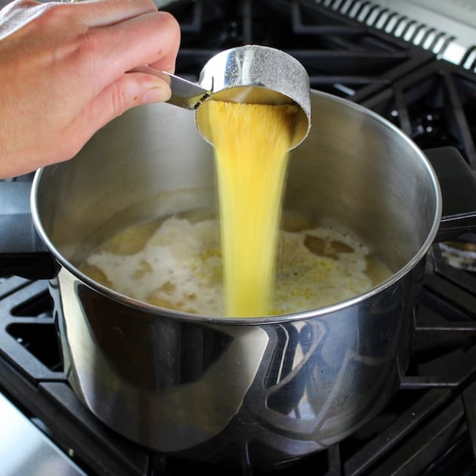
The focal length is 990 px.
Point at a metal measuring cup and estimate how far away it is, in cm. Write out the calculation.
Location: (245, 84)
Edge pixels: (135, 70), (309, 87)
Span in pixels = √((309 − 135)² + (87 − 70)²) = 175 px
Actual span ≈ 10.7 cm
Depth = focal length × actual span ÷ span in pixels = 990 × 10.7 ÷ 175 = 60.5 cm
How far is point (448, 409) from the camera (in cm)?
63.6
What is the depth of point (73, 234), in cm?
78.6
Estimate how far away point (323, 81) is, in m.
0.877
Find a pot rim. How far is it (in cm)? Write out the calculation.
Location: (263, 319)
Edge pixels: (75, 276), (441, 213)
Span in pixels = √((441 − 75)² + (276 − 213)²) = 371 px
Actual span ≈ 20.0 cm
Depth = focal length × actual span ÷ span in pixels = 990 × 20.0 ÷ 371 = 53.4 cm
